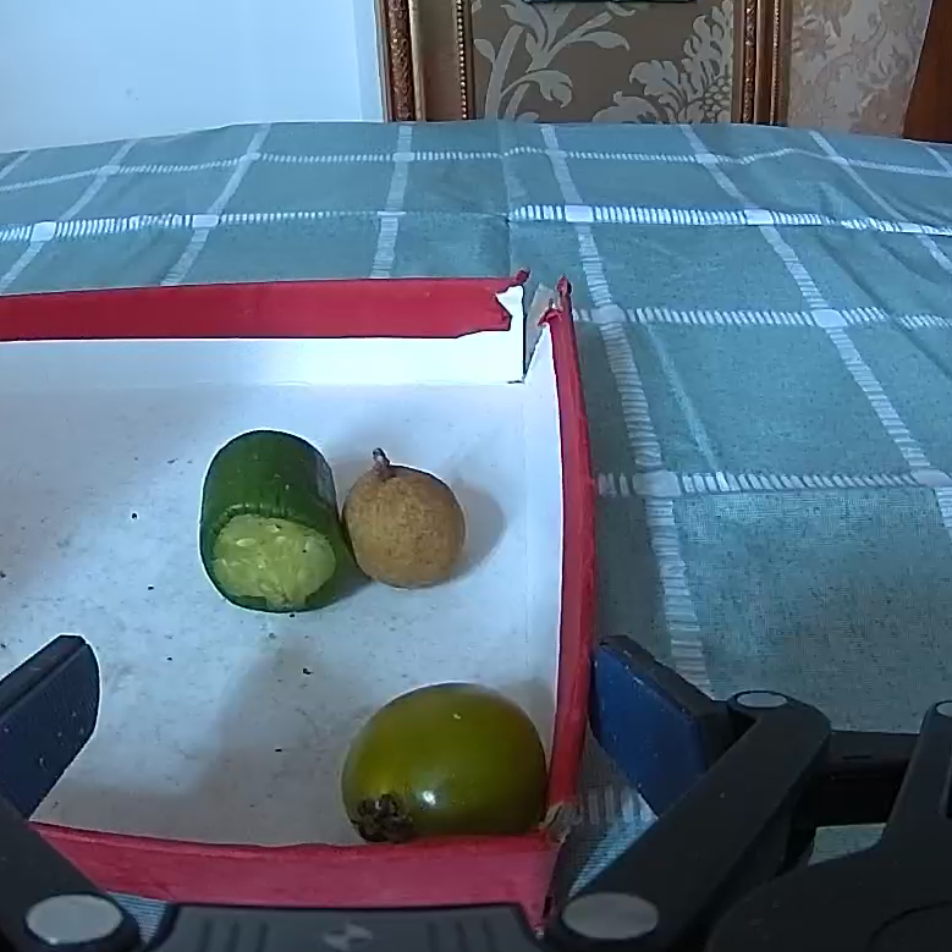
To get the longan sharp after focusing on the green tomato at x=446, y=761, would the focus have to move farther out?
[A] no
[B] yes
[B]
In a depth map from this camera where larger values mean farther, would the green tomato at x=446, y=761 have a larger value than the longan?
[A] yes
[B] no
[B]
